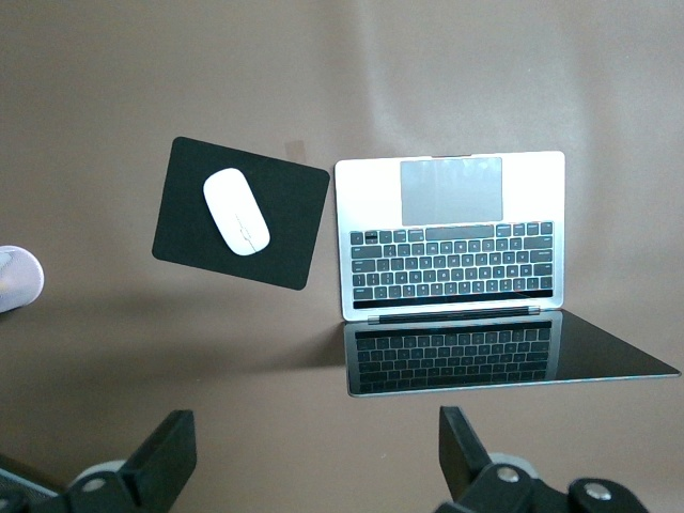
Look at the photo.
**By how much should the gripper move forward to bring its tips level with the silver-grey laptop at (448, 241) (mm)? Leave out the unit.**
390

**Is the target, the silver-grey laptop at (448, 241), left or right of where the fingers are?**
right

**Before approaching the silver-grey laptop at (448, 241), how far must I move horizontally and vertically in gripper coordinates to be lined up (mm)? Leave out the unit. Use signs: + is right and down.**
146, -55

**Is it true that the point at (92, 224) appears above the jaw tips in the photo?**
yes

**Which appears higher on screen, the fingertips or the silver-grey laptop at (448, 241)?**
the silver-grey laptop at (448, 241)

